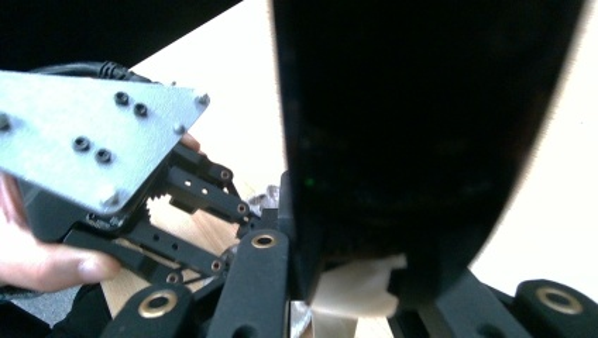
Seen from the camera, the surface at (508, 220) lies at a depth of 18.9 centimetres.
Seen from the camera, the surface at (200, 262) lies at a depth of 15.4 centimetres.
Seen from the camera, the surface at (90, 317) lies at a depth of 31.9 centimetres.
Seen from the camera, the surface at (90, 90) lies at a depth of 9.9 centimetres.
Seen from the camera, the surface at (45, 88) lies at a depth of 9.4 centimetres.
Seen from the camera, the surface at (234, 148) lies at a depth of 29.3 centimetres.
